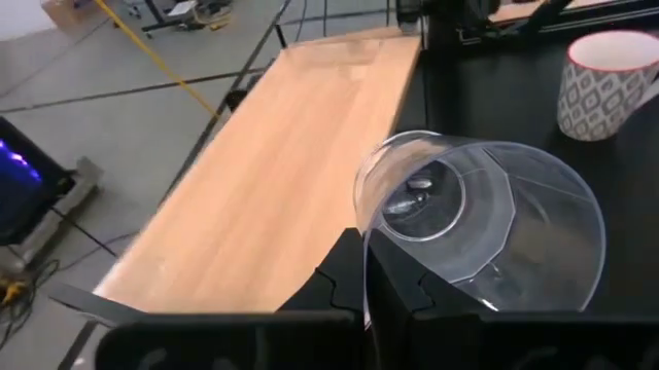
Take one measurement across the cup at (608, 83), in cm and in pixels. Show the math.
Real size ≈ 12.4 cm
Endpoints: (608, 31), (608, 137)
Apparent size = 137 - 31 = 106 px
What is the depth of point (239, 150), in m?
0.35
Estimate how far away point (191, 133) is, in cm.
231.2
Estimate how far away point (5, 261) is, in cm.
163.0
